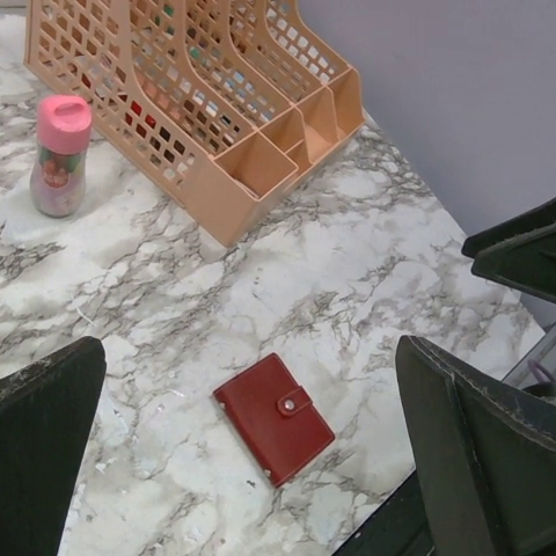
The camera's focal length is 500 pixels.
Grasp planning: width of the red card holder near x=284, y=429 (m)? 0.076 m
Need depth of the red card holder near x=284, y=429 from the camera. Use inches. 18.5 in
